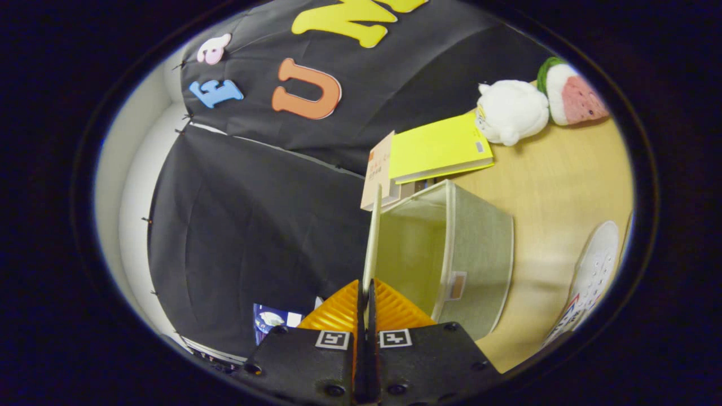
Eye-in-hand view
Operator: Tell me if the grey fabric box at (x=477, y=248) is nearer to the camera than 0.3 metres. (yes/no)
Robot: yes
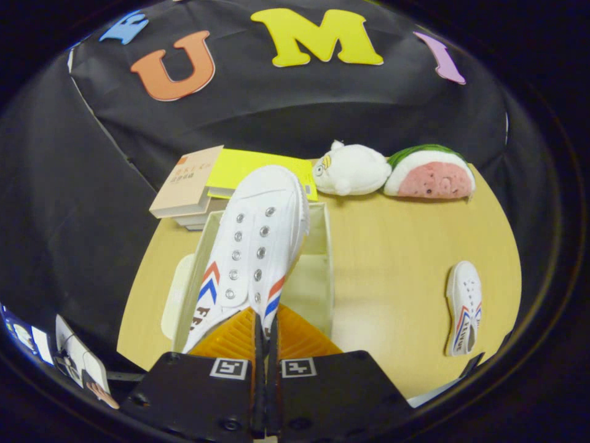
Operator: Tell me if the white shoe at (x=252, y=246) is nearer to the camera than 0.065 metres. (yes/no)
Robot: no
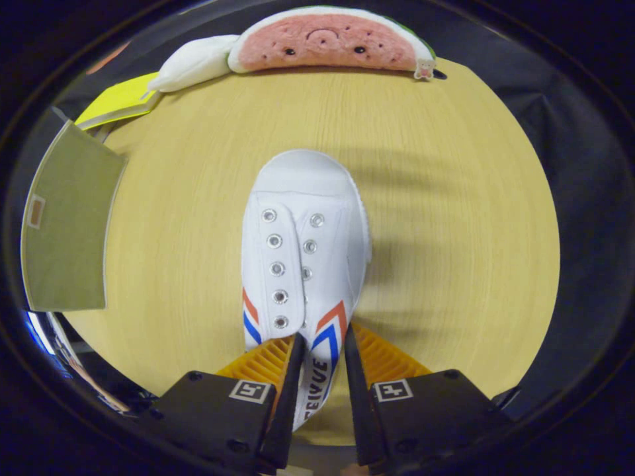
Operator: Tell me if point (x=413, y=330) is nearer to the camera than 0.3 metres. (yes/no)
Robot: yes
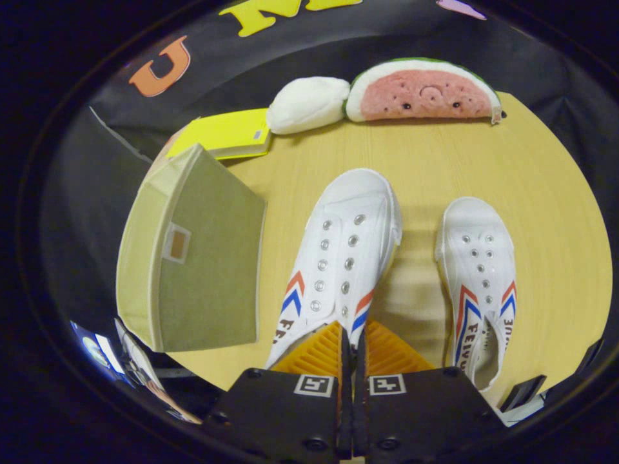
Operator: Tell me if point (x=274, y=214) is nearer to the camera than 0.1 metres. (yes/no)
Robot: no
